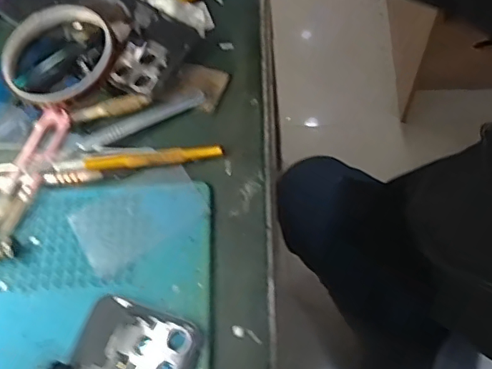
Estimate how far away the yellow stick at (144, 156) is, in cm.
37.2
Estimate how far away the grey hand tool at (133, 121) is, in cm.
39.2
